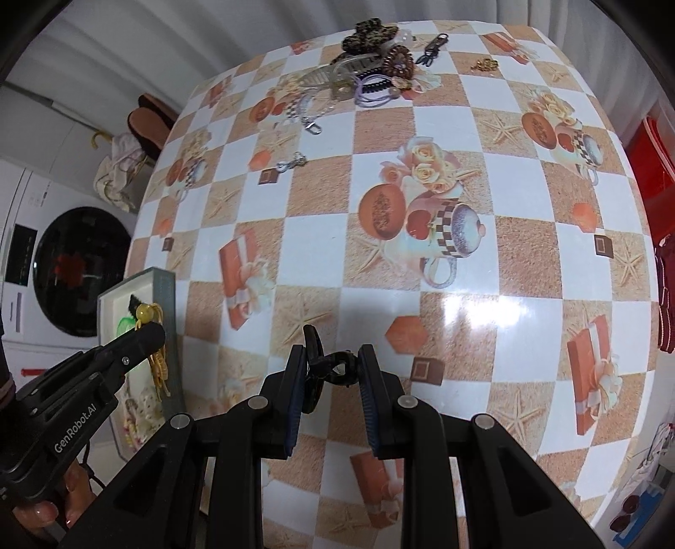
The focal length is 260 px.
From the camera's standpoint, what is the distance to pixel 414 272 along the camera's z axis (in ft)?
0.636

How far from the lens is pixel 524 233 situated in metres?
0.164

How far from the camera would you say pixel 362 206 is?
21.7cm

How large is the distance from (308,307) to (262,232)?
92 mm

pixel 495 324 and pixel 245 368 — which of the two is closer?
pixel 495 324

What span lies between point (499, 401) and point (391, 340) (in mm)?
102

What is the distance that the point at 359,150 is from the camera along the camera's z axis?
0.744ft

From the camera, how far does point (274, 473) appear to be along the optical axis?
0.676ft

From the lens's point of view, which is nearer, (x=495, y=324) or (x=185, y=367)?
(x=495, y=324)

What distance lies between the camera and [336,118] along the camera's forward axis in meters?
0.244

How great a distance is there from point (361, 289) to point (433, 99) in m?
0.219

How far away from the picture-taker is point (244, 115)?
30.3 centimetres

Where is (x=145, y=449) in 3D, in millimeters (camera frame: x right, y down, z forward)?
(-52, 45, 48)

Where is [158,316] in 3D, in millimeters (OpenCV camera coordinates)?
(-120, 20, 152)

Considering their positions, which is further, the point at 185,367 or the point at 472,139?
the point at 185,367

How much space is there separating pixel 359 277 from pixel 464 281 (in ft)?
0.274

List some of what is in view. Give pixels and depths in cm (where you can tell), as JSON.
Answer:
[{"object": "small black clip", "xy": [321, 364], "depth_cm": 11.7}, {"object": "washing machine", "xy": [80, 270]}]

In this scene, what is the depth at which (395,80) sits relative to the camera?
0.693 ft
